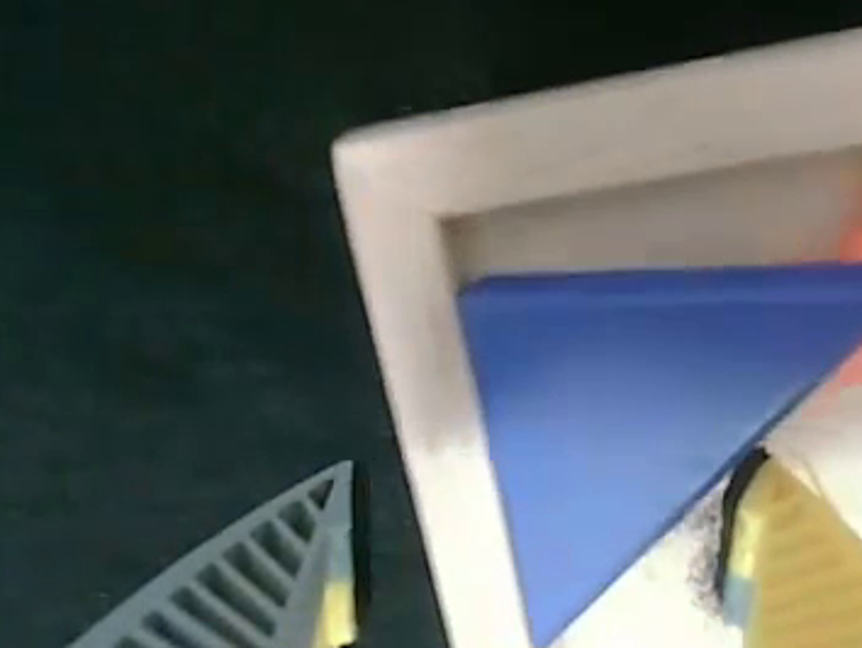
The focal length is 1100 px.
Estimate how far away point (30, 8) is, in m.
0.126
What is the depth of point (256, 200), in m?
0.129
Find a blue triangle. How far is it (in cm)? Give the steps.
Location: (627, 381)
Endpoints: (553, 275), (732, 461)
Apparent size = √((732 − 553)² + (461 − 275)²) = 258 px
Physical size ≈ 2.8 cm
Depth = focal length × physical size ÷ apparent size = 1100 × 2.8 ÷ 258 = 11.9 cm
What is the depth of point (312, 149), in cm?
12.6
